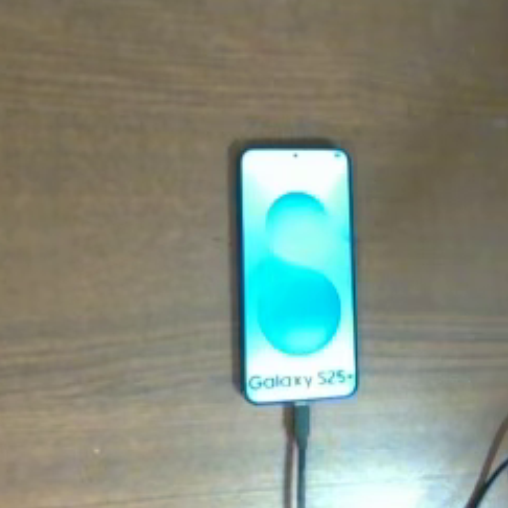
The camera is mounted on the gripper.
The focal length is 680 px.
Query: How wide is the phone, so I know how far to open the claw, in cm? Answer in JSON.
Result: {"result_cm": 7.5}
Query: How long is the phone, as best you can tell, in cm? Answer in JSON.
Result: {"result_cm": 15.7}
